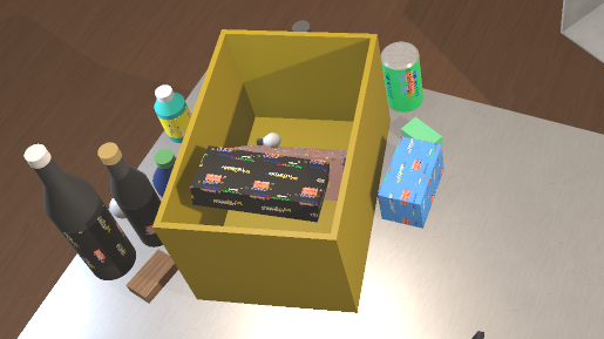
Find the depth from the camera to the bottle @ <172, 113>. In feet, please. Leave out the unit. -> 4.9
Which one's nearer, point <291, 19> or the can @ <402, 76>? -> can @ <402, 76>
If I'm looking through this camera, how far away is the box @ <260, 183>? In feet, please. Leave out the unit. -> 4.0
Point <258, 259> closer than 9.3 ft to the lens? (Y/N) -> Y
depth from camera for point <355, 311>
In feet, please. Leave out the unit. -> 4.2
